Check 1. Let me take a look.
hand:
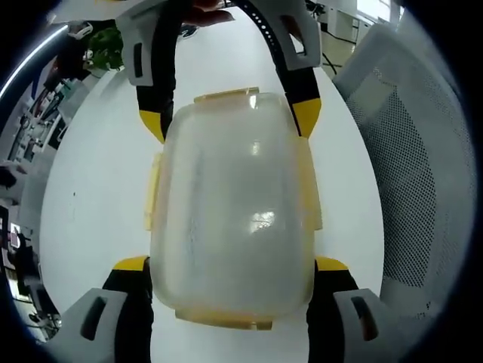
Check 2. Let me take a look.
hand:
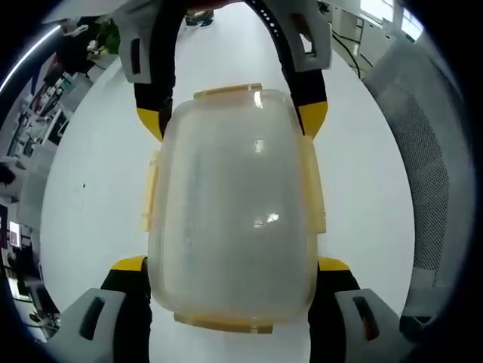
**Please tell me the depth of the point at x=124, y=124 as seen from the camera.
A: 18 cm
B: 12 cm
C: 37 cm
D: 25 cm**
D: 25 cm

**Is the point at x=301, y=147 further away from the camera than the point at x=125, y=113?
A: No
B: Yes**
A: No

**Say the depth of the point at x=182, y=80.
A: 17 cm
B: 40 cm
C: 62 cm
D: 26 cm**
D: 26 cm

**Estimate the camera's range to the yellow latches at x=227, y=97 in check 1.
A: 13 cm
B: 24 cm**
A: 13 cm

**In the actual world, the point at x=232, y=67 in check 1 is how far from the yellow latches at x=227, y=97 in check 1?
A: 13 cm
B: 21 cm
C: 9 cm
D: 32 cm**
B: 21 cm

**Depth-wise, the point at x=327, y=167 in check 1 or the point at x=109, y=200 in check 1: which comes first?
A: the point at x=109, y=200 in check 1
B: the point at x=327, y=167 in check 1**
B: the point at x=327, y=167 in check 1

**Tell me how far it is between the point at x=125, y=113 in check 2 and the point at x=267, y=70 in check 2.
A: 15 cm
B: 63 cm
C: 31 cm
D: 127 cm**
C: 31 cm

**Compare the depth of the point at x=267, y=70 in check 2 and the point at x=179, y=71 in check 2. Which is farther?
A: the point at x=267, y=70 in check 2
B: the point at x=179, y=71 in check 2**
B: the point at x=179, y=71 in check 2

